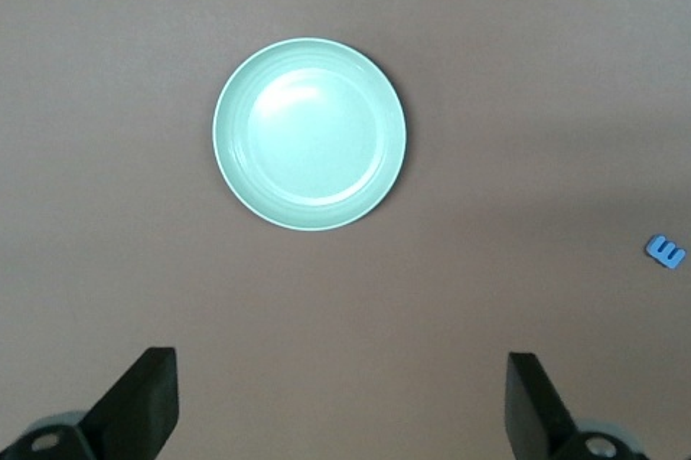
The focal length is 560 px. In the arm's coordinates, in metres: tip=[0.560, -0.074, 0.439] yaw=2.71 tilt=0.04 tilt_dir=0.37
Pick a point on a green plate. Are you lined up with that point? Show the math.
Green plate: pixel (307, 120)
Spot straight below the gripper: (379, 181)
Error right in the picture ≈ -0.074 m
Error up in the picture ≈ 0.065 m
Picture right, in the arm's axes = (cos(yaw), sin(yaw)) = (cos(2.71), sin(2.71)) = (-0.908, 0.418)
Picture up, in the arm's axes = (-sin(yaw), cos(yaw)) = (-0.418, -0.908)
Move = error right × picture right + error up × picture up = -0.074 × (-0.908, 0.418) + 0.065 × (-0.418, -0.908) = (0.040, -0.090) m
Goal = tip + move = (0.560, -0.074) + (0.040, -0.090) = (0.600, -0.164) m
Length of the move = √(0.040² + (-0.090)²) = 0.098 m
Lined up (within 0.02 m)? 0.098 ≥ 0.02, so no
